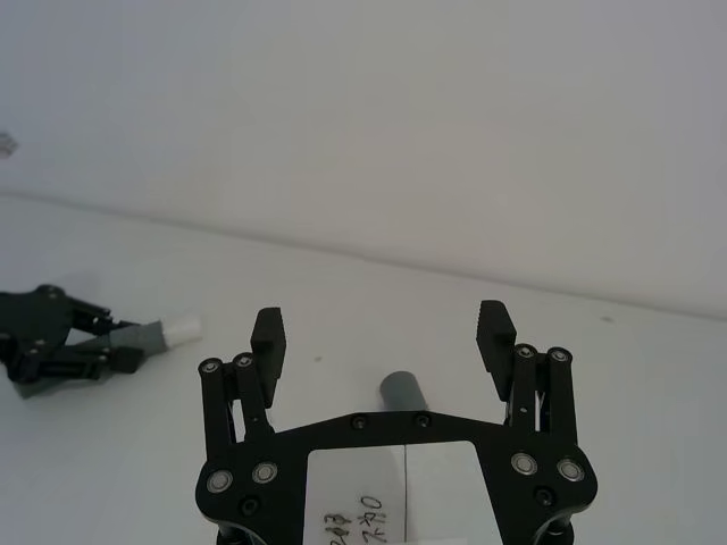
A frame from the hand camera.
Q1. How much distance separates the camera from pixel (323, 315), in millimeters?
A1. About 408 millimeters.

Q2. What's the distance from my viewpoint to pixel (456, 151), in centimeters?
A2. About 40.3 centimeters.

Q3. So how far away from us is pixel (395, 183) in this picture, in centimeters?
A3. About 43.5 centimeters.

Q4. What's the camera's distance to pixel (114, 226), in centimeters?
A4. About 50.7 centimeters.

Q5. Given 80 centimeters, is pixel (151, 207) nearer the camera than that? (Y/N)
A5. Y.

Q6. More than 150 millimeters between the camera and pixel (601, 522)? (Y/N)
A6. Y.

